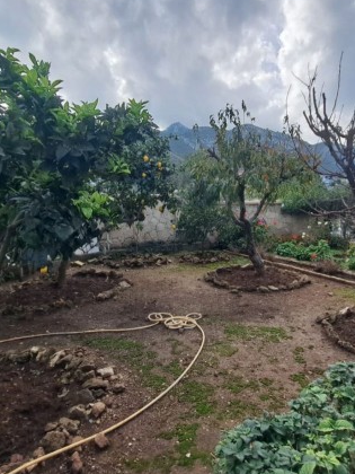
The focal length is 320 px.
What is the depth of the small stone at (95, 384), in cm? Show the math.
Edge pixels: (83, 384), (108, 383)
True span ≈ 21.1 cm
Apparent span = sqrt((108 - 83)^2 + (384 - 383)^2) = 25 px
Depth = focal length * true span / apparent span = 320 * 21.1 / 25 = 270.1 cm
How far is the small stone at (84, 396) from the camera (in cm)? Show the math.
Edge pixels: (75, 398), (95, 398)
True span ≈ 15.5 cm
Apparent span = 95 - 75 = 20 px
Depth = focal length * true span / apparent span = 320 * 15.5 / 20 = 248.0 cm
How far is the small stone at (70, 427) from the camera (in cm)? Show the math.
Edge pixels: (59, 424), (79, 428)
True span ≈ 13.6 cm
Apparent span = sqrt((79 - 59)^2 + (428 - 424)^2) = 20 px
Depth = focal length * true span / apparent span = 320 * 13.6 / 20 = 217.6 cm
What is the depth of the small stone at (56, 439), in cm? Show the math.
Edge pixels: (40, 441), (67, 441)
True span ≈ 17.2 cm
Apparent span = 67 - 40 = 27 px
Depth = focal length * true span / apparent span = 320 * 17.2 / 27 = 203.9 cm
